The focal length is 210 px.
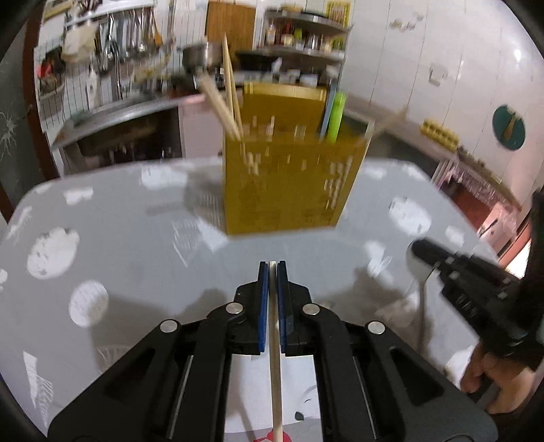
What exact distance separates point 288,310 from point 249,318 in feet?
0.05

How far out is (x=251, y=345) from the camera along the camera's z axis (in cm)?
6.3

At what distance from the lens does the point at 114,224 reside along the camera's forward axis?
0.765 feet

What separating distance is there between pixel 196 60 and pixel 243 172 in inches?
44.10

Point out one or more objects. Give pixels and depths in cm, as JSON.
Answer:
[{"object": "green utensil", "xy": [335, 117], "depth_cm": 24.4}, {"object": "thin wooden chopstick", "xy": [274, 374], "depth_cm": 9.5}, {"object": "yellow utensil holder", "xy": [286, 184], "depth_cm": 21.9}]

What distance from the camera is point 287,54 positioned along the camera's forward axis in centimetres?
149.1

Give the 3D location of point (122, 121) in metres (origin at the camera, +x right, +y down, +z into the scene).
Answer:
(-0.663, -0.422, 0.689)

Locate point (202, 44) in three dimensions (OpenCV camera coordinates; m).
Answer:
(-0.375, -0.931, 0.801)

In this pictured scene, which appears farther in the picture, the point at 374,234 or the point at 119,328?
the point at 374,234

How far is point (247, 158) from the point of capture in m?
0.19

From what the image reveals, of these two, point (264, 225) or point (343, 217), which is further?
point (343, 217)

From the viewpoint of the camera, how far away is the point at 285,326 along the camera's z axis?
7.1 centimetres

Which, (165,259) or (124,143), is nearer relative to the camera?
(165,259)

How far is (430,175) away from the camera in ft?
3.16

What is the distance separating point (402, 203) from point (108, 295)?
0.49m

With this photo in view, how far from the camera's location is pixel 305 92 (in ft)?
0.74

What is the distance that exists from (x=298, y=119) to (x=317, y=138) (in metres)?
0.07

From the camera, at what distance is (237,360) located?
0.15 metres
